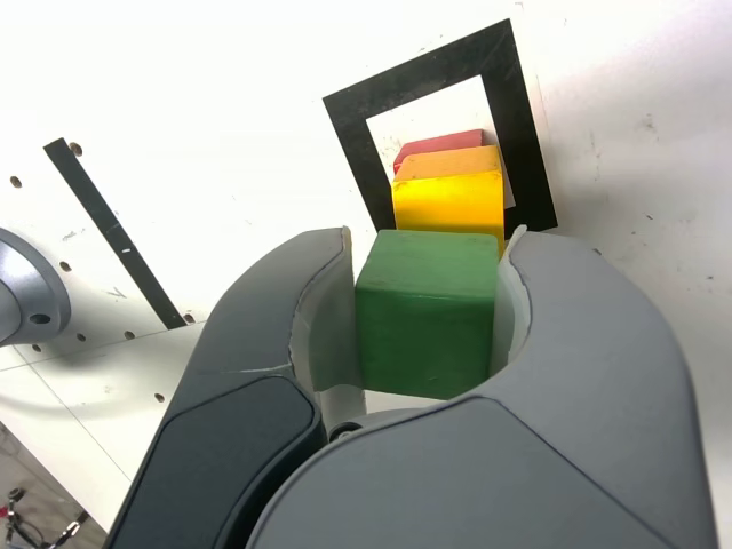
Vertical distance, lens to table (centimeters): 24.0
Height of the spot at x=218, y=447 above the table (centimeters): 20.2
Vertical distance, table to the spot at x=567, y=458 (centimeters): 19.9
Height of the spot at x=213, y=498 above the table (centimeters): 20.9
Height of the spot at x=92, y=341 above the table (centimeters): 0.0
